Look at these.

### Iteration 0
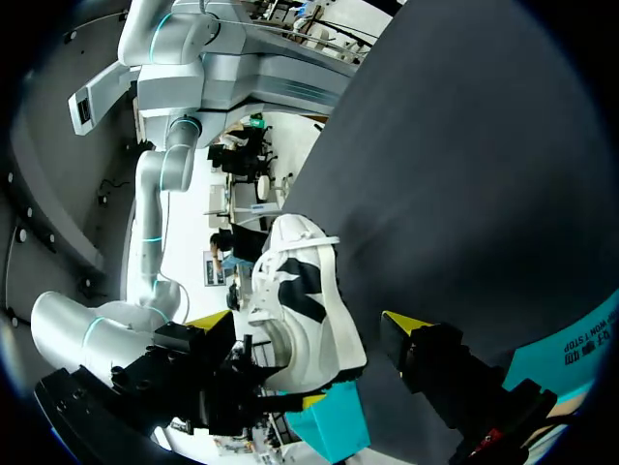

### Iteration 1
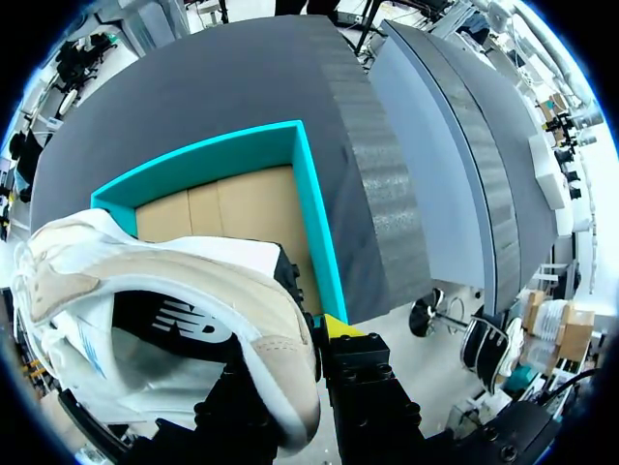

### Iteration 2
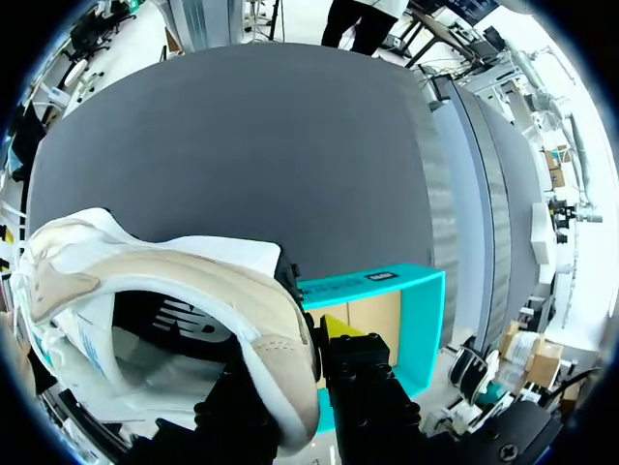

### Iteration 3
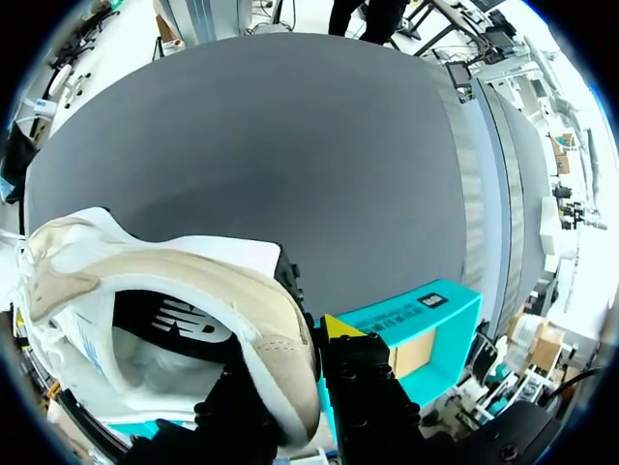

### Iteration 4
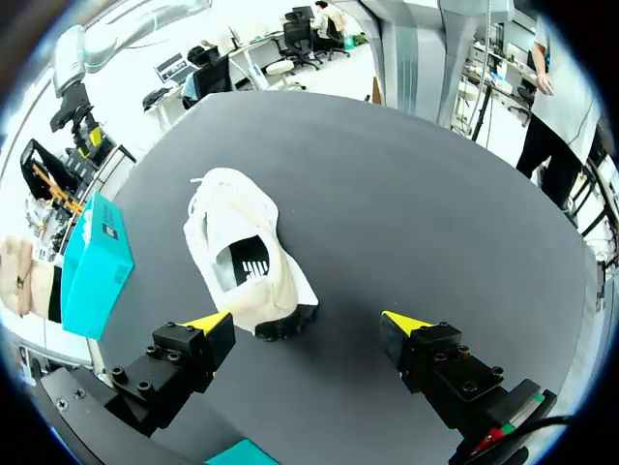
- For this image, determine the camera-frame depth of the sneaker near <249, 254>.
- 0.8 feet
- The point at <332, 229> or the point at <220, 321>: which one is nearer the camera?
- the point at <220, 321>
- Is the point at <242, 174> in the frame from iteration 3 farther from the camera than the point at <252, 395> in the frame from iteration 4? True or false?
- true
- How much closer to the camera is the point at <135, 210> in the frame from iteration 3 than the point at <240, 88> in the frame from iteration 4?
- 7.1 feet
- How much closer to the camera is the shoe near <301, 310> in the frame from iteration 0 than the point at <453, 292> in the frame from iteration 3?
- 0.4 feet
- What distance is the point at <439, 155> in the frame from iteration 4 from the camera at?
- 1.0 feet
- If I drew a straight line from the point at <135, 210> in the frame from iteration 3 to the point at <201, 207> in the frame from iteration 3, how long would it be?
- 0.5 feet
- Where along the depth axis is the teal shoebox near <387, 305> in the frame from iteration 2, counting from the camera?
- 1.4 feet
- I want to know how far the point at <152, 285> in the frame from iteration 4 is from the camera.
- 1.0 feet
